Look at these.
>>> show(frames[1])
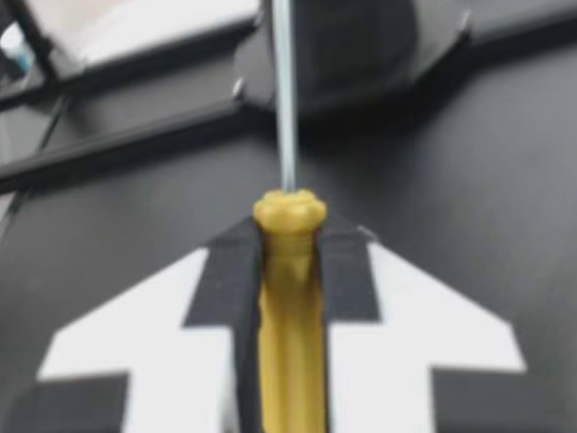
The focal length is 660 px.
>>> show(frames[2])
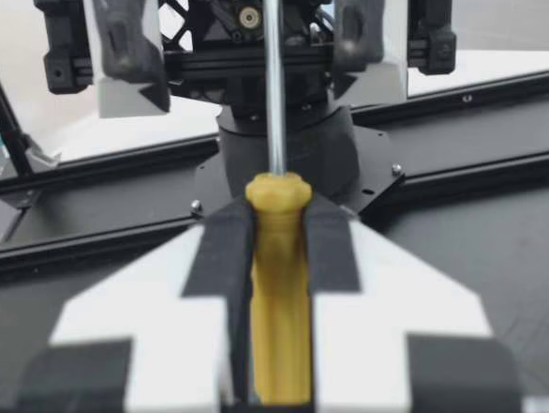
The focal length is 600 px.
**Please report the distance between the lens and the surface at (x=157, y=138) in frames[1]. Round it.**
The depth is 58 centimeters.

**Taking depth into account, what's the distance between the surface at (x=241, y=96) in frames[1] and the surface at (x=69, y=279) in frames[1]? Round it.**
I get 21 centimeters.

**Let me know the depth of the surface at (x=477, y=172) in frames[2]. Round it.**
The surface at (x=477, y=172) in frames[2] sits about 56 centimeters away.

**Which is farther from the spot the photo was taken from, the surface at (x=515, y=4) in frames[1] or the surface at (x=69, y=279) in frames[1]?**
That's the surface at (x=515, y=4) in frames[1].

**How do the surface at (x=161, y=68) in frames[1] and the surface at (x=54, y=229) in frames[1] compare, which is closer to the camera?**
The surface at (x=54, y=229) in frames[1], by the look of it.

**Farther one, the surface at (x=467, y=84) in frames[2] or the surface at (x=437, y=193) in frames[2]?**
The surface at (x=467, y=84) in frames[2] is the farther one.

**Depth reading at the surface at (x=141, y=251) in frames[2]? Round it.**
I'd say 57 centimeters.

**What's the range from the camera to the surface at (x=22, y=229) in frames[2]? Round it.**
The depth is 65 centimeters.

